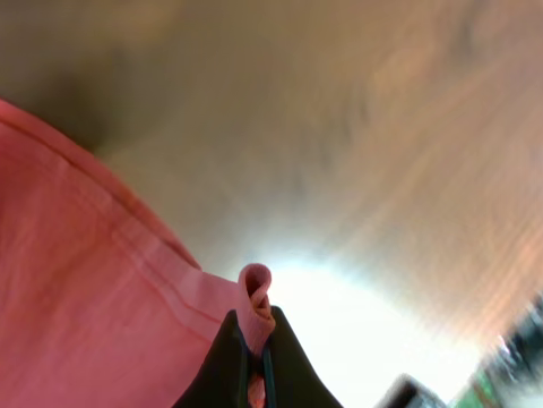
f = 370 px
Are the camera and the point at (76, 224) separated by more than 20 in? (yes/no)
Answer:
no
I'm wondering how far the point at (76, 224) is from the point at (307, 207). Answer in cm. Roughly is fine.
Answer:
Close to 18 cm.
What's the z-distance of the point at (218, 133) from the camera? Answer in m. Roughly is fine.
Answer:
Depth: 0.29 m.
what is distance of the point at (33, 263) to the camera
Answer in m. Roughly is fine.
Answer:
0.25 m from the camera.
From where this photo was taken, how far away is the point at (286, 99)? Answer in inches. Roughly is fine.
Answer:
12 in or so.
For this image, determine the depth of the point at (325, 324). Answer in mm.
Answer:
The depth is 342 mm.
